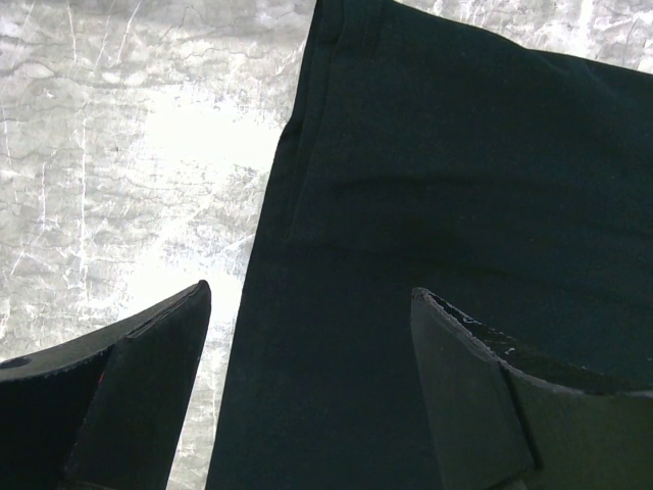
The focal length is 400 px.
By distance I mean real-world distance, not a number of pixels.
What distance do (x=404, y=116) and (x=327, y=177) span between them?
0.06m

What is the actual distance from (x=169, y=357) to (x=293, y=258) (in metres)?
0.14

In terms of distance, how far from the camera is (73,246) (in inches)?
9.42

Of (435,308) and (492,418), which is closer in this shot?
(492,418)

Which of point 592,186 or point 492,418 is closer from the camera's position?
point 492,418

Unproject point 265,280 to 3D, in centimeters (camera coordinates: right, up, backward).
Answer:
(-3.7, -2.0, -24.9)

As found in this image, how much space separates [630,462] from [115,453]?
0.300ft

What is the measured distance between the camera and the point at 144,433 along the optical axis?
0.10 m

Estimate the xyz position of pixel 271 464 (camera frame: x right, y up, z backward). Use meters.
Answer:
(-0.036, -0.149, -0.272)

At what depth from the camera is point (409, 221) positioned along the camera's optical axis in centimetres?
24.3

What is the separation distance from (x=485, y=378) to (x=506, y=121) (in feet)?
0.66

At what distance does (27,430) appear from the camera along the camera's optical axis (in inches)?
2.37

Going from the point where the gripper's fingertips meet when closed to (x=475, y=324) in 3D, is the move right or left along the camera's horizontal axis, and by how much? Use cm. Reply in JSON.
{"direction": "right", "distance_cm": 4.6}

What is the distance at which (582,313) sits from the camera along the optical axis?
26.4 cm

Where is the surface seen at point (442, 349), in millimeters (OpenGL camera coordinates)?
(32, -28, -109)

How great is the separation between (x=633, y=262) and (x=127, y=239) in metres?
0.32

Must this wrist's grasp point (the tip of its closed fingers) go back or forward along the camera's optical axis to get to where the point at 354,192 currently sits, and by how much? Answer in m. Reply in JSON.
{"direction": "forward", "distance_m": 0.087}

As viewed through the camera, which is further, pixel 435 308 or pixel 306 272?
pixel 306 272

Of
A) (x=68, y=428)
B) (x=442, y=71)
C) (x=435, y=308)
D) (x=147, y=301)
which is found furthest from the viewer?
(x=147, y=301)

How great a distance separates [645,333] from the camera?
0.27 m

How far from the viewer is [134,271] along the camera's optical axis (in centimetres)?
24.4

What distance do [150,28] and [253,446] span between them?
0.27m

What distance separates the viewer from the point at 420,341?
0.440ft

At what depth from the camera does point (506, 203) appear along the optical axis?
244 mm

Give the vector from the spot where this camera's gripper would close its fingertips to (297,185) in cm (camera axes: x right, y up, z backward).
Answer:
(-1.0, 5.5, -8.8)

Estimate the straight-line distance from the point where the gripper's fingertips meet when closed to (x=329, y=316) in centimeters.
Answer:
10.9

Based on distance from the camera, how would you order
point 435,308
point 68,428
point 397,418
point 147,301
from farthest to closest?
point 397,418, point 147,301, point 435,308, point 68,428
